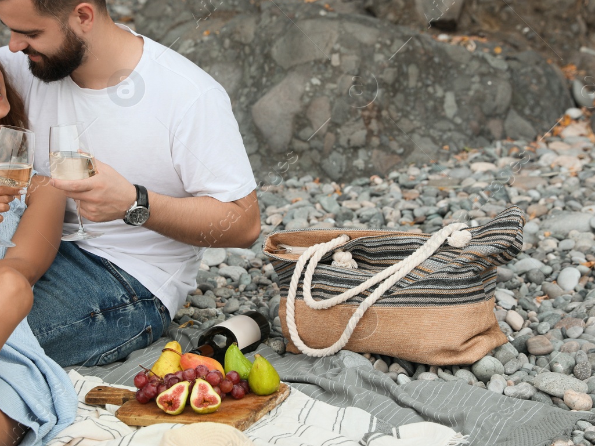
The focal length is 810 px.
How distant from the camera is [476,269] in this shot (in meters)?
3.32

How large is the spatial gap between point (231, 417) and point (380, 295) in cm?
81

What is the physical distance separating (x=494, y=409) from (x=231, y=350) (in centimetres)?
102

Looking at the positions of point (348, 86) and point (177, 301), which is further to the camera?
point (348, 86)

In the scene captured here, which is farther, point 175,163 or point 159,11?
point 159,11

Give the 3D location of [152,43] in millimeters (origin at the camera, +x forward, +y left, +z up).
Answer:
(3488, 637, 788)

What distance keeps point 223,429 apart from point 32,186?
5.44 feet

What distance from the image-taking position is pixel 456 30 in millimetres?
8171

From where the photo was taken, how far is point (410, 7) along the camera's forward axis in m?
8.24

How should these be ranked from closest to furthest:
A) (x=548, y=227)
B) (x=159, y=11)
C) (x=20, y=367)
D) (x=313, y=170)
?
(x=20, y=367)
(x=548, y=227)
(x=313, y=170)
(x=159, y=11)

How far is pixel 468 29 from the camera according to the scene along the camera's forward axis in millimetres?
8179

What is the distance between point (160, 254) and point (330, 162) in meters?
3.16

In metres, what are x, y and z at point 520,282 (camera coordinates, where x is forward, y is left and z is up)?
(4.30, -1.16, -0.31)

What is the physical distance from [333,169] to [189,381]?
3.65 m

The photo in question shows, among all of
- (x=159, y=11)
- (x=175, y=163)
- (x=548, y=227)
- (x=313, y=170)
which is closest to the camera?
(x=175, y=163)

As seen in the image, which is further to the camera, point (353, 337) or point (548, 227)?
point (548, 227)

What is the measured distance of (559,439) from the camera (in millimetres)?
2896

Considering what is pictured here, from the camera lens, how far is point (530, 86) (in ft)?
24.3

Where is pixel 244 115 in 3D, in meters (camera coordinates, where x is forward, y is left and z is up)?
(6.88, 0.45, 0.92)

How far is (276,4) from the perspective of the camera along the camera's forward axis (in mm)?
7206

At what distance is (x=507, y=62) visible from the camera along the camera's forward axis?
24.5 ft

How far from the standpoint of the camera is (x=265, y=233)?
5.35 meters

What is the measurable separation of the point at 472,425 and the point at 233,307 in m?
1.58
